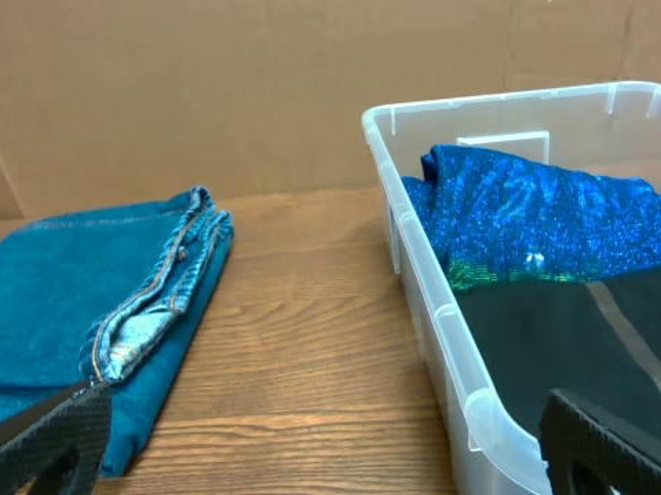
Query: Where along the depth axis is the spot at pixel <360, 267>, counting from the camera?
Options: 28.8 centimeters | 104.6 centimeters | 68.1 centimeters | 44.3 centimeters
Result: 44.3 centimeters
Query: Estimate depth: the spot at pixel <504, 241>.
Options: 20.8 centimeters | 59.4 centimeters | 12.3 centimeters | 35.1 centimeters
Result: 35.1 centimeters
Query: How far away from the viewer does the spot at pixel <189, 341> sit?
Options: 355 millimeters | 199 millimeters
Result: 355 millimeters
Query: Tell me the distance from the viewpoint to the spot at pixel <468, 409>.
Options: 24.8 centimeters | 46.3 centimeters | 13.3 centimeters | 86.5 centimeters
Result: 13.3 centimeters
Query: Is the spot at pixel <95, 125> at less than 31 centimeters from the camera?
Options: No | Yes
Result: No
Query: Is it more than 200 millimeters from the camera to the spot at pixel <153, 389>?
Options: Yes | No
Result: Yes
